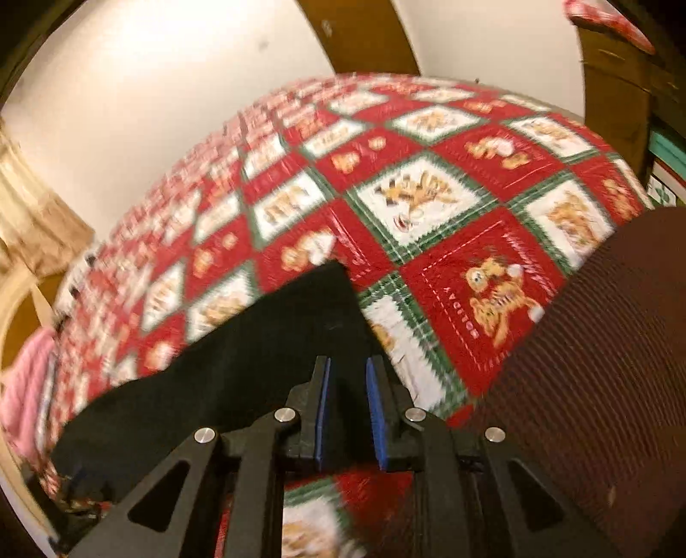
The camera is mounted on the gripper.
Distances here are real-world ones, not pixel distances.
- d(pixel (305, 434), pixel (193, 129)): 2.42 meters.
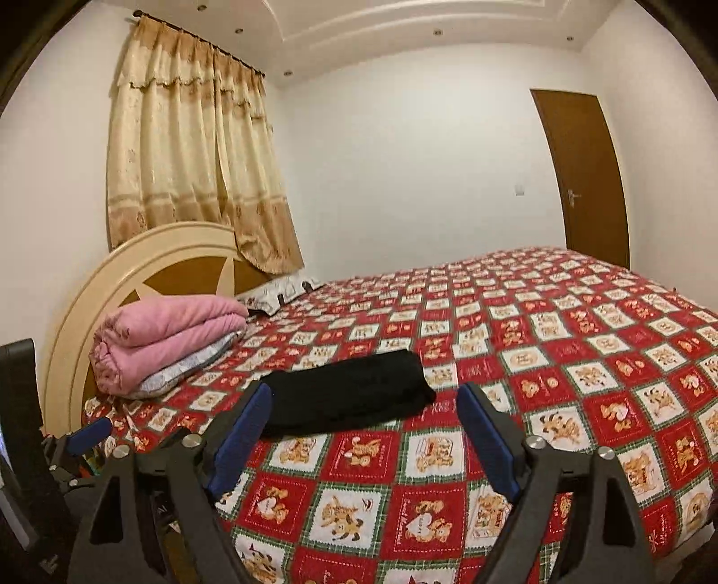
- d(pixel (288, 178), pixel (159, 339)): 2.19 meters.
